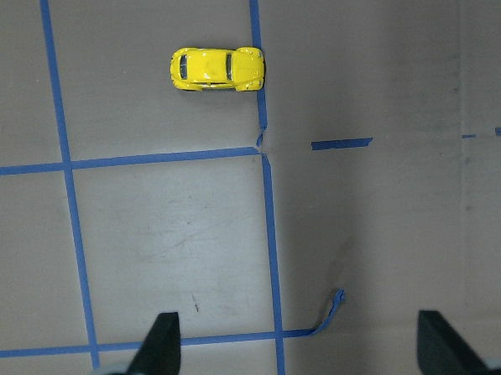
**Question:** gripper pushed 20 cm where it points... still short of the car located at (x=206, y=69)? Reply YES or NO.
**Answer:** YES

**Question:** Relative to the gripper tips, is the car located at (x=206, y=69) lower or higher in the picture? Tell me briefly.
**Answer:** The car located at (x=206, y=69) is higher in the picture.

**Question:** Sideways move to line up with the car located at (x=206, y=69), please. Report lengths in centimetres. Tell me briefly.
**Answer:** That's 8 cm left.

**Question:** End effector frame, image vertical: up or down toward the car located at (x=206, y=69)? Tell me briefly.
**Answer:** Nudge it up.

